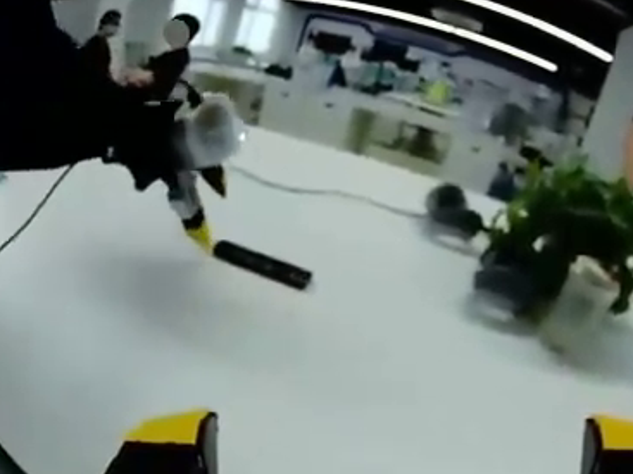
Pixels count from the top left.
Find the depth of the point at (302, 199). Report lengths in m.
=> The depth is 0.760 metres.
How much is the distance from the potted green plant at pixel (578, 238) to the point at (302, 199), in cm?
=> Roughly 52.9 centimetres in a straight line.
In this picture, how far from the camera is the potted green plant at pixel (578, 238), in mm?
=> 435 millimetres, roughly.
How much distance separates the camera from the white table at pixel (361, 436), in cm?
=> Roughly 29.4 centimetres from the viewpoint.
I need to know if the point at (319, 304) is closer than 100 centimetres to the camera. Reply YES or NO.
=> YES.
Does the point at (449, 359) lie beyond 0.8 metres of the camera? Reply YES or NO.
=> NO.
